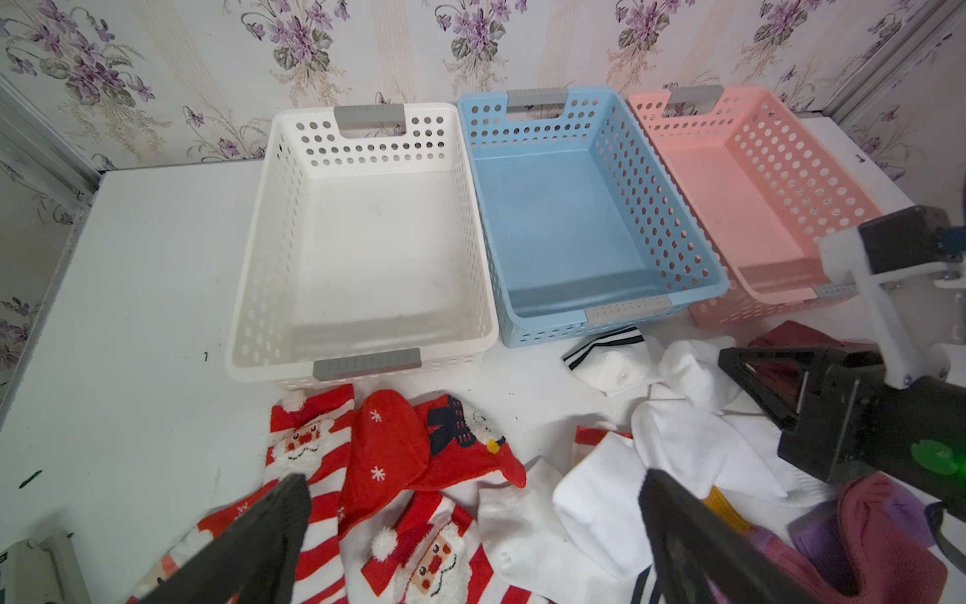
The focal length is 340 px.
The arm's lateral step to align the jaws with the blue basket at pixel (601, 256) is 154 mm right.
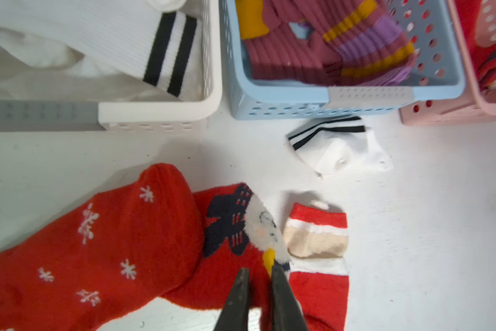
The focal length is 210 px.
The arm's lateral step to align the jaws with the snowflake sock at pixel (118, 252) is 103 mm left.
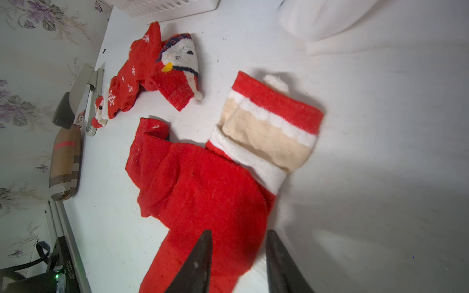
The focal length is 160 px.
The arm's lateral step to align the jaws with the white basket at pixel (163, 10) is 98 mm left.
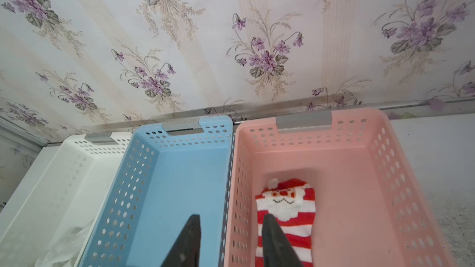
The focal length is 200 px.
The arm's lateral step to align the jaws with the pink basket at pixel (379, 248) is 192 mm right.
